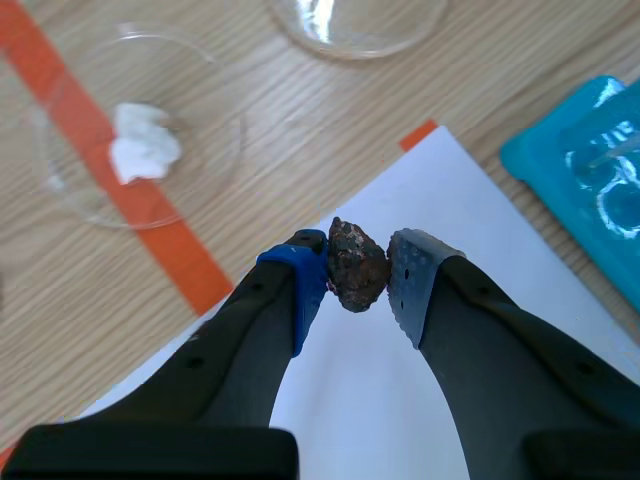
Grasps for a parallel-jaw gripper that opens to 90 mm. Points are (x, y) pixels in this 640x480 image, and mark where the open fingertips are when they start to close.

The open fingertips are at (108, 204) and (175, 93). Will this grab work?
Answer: Yes

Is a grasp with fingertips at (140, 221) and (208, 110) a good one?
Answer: No

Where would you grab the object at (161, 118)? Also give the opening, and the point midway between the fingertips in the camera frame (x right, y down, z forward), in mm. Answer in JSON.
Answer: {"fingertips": [[99, 146], [207, 151]], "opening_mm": 48, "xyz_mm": [-75, -43, 172]}

